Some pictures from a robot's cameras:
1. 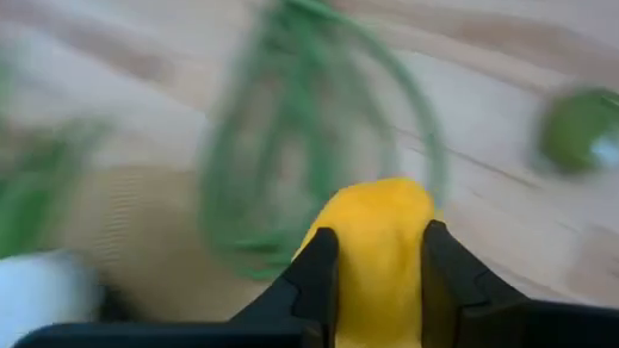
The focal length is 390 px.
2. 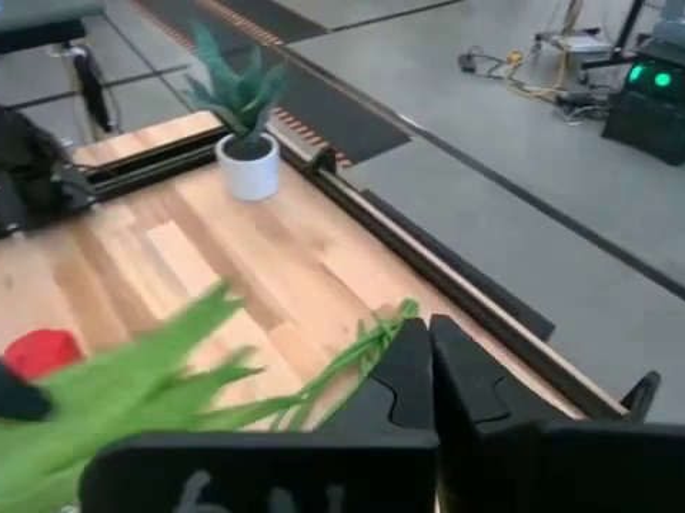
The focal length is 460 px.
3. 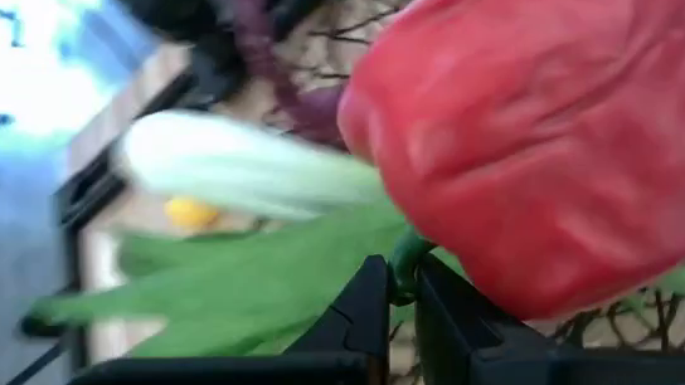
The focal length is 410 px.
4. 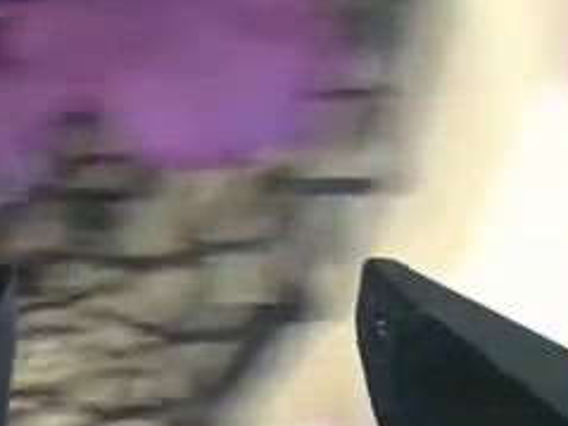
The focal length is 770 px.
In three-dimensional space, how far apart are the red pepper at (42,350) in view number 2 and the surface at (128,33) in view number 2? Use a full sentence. The estimated distance from the surface at (128,33) in view number 2 to the red pepper at (42,350) in view number 2 is 380.7 cm.
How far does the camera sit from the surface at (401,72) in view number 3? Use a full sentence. Along the camera's viewing axis, the surface at (401,72) in view number 3 is 7.4 cm out.
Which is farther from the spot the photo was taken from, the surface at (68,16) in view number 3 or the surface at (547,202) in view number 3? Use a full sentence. Of the surface at (68,16) in view number 3 and the surface at (547,202) in view number 3, the camera is farther from the surface at (68,16) in view number 3.
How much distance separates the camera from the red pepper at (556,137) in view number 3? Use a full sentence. The distance from the camera to the red pepper at (556,137) in view number 3 is 6.8 cm.
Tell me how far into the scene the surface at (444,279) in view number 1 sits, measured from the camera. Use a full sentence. The camera is separated from the surface at (444,279) in view number 1 by 7.1 cm.
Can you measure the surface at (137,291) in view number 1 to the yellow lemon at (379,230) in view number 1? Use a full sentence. The actual distance between the surface at (137,291) in view number 1 and the yellow lemon at (379,230) in view number 1 is close to 30.7 cm.
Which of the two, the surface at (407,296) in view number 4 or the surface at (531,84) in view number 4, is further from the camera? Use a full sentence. For the surface at (407,296) in view number 4 versus the surface at (531,84) in view number 4, the deeper object is the surface at (531,84) in view number 4.
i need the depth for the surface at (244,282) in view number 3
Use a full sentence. From the lens, the surface at (244,282) in view number 3 is about 21.2 cm away.
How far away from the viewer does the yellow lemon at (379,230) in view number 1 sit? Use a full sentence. The distance from the camera to the yellow lemon at (379,230) in view number 1 is 9.7 cm.
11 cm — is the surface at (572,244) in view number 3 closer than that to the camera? yep
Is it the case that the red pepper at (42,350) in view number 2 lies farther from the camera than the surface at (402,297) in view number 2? nope
